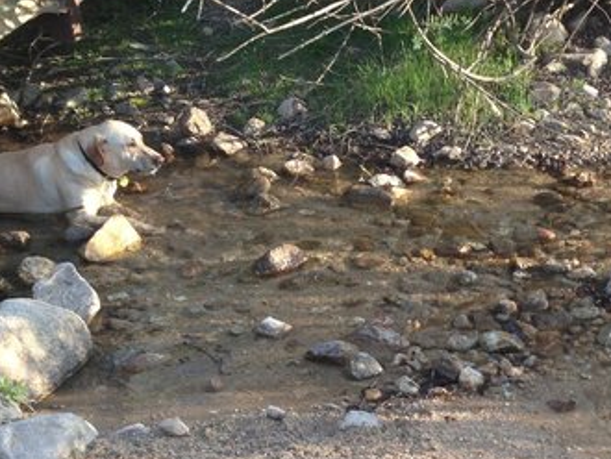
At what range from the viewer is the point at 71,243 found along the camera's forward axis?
7.76 m

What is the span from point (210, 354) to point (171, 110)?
3.44 m

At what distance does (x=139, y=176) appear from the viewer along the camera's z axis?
863cm

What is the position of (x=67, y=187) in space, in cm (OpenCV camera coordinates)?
(-136, -23, 808)

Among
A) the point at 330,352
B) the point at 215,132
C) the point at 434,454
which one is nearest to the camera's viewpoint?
the point at 434,454

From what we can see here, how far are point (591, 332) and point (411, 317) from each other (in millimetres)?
882

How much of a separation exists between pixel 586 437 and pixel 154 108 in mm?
4967

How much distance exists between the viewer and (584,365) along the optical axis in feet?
19.8

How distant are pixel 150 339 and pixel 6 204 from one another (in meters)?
1.97

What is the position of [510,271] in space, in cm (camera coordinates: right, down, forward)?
(107, 22, 705)

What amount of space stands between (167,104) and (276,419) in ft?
14.2

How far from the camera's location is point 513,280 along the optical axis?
22.8 ft

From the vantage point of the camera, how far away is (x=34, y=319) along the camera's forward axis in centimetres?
624

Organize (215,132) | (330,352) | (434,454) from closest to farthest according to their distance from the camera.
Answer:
(434,454) < (330,352) < (215,132)

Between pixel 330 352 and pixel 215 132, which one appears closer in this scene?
pixel 330 352

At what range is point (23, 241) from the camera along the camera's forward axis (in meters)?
7.75

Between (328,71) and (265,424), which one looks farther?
(328,71)

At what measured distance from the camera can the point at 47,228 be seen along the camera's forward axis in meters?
8.00

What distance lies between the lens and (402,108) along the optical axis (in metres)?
8.97

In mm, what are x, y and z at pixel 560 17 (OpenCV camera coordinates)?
(1782, -1490, 9482)

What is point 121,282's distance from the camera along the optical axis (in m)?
7.24

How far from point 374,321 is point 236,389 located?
0.90 metres

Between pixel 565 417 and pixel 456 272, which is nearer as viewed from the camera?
pixel 565 417
